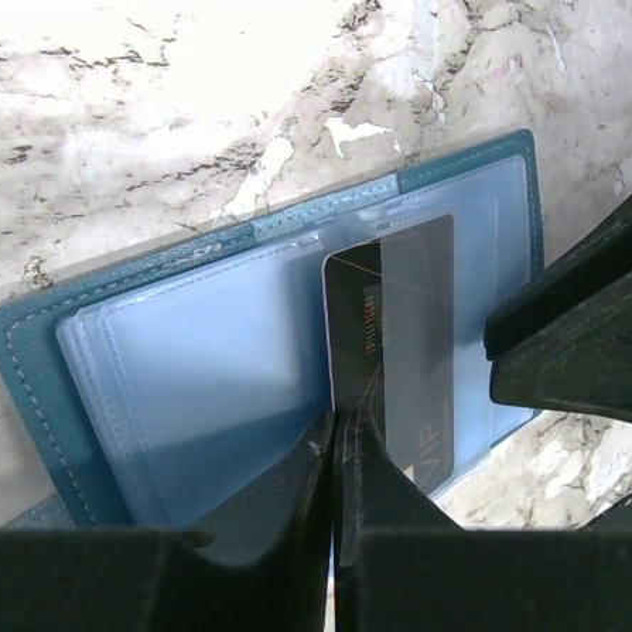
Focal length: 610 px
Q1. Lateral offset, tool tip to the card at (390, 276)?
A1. 13 millimeters to the right.

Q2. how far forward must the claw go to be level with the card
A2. 35 millimeters.

